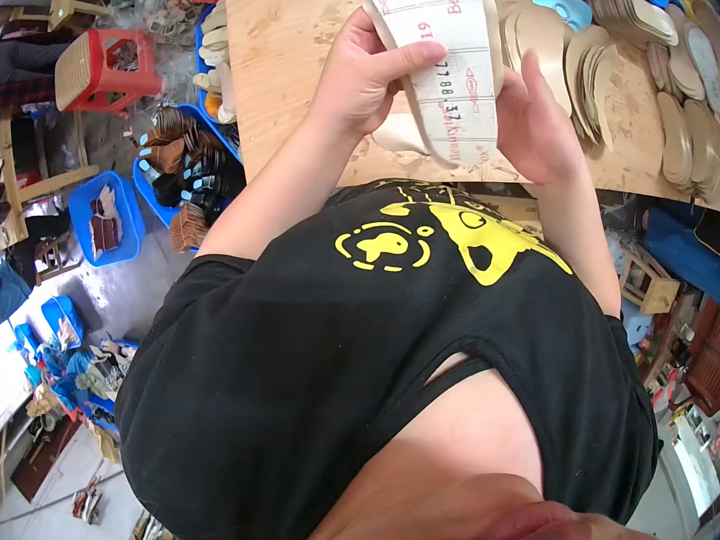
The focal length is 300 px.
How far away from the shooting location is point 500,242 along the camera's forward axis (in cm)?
19.7

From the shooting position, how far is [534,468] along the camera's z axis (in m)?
0.126

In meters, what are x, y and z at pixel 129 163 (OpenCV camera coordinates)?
(-1.344, -0.641, 1.306)

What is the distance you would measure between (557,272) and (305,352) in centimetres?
18.1

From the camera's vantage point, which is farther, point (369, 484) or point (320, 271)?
point (320, 271)

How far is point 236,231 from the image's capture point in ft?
0.910

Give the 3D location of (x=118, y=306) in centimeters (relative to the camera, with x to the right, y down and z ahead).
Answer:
(-196.5, 29.4, 186.9)

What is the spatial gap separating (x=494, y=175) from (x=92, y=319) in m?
3.233

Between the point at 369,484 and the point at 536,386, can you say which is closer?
the point at 369,484

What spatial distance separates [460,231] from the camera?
0.681 feet

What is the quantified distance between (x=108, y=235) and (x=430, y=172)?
1.912m

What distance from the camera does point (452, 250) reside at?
19.7cm

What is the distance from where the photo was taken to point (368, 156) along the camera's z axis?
1.903 ft

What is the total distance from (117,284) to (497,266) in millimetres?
2498

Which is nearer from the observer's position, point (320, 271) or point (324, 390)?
point (324, 390)

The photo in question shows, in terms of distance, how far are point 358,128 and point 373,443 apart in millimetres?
227

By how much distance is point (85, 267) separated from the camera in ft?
5.558

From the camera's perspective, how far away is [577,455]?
0.122 m

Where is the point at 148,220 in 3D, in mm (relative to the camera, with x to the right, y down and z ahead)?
(-1266, -310, 1477)

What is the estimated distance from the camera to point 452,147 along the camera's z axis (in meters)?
0.237

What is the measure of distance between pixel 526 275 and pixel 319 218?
0.504 ft
